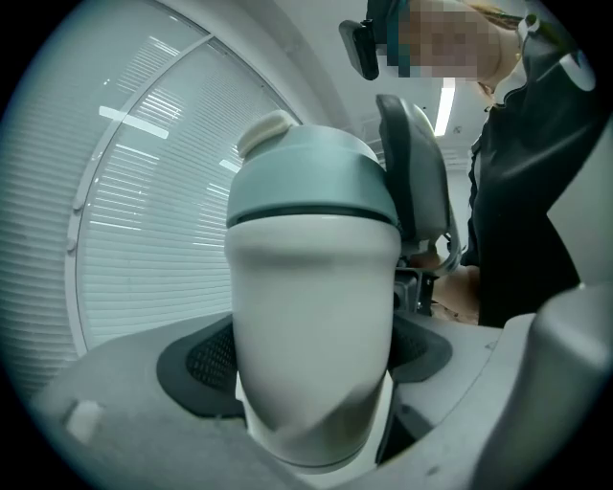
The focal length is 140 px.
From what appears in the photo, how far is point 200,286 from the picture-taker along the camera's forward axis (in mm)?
412

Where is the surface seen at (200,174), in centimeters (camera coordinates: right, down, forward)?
(-39.8, -25.1, 42.9)

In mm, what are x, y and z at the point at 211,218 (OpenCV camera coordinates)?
(-360, -88, 469)

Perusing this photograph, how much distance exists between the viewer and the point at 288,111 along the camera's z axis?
1004 mm

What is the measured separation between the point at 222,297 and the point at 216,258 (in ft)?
0.480

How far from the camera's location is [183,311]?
34.4cm

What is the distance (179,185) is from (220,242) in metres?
0.251

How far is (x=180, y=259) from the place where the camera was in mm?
364

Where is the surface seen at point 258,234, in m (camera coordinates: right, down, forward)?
(-0.025, -0.004, 0.068)

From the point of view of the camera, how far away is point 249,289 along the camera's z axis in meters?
0.074

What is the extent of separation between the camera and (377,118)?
188.7 centimetres

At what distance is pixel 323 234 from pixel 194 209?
1.783 ft

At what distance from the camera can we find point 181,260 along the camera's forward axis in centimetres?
36.7

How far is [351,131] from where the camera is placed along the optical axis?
2294 millimetres

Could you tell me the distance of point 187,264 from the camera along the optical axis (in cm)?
38.1
